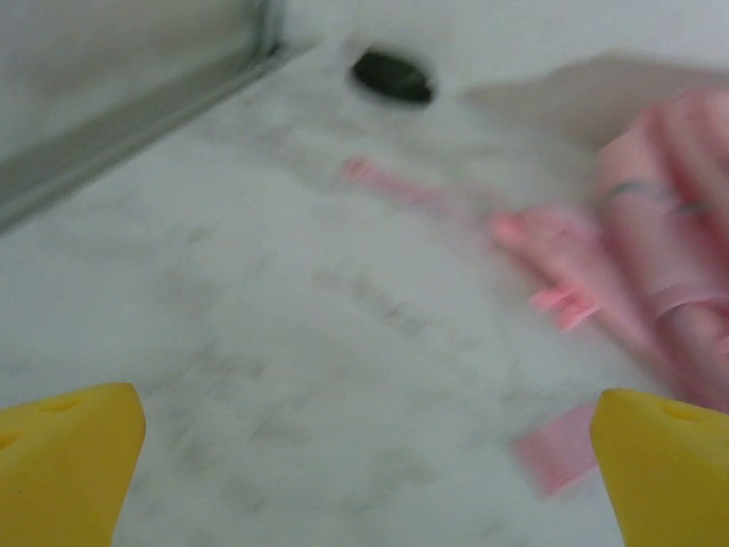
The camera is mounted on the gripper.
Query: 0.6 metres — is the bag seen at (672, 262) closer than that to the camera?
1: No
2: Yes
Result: 2
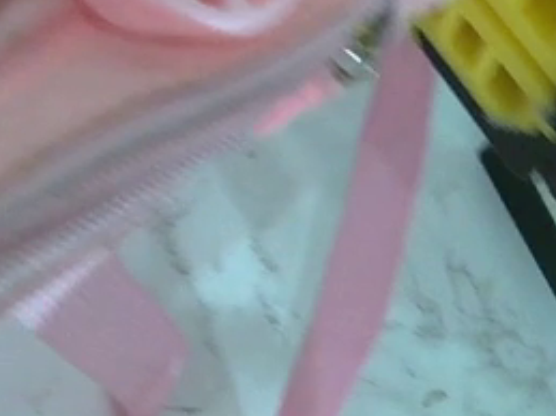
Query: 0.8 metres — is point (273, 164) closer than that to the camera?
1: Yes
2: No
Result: 1
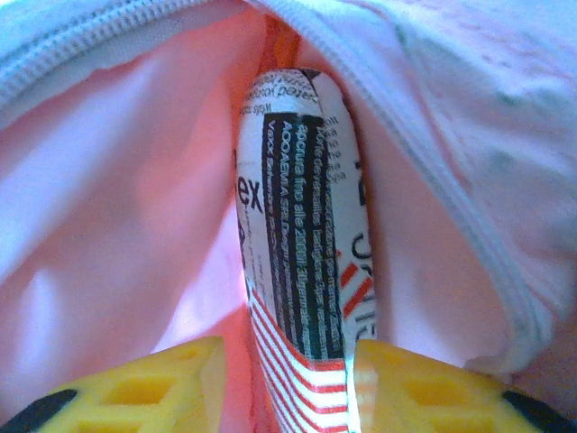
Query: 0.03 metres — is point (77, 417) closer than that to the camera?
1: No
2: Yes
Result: 1
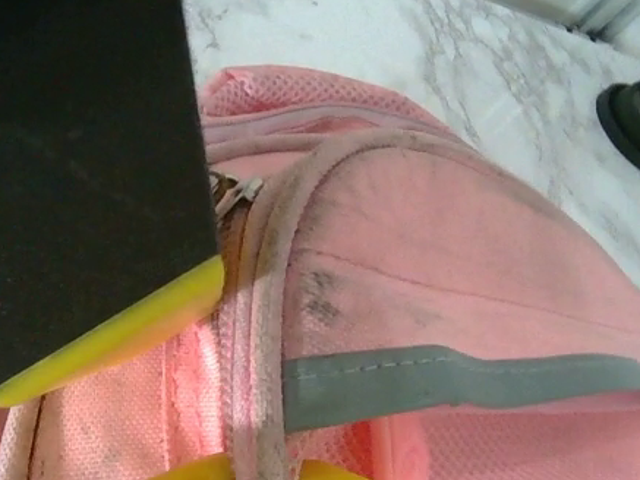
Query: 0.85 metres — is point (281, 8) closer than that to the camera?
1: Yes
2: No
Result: 1
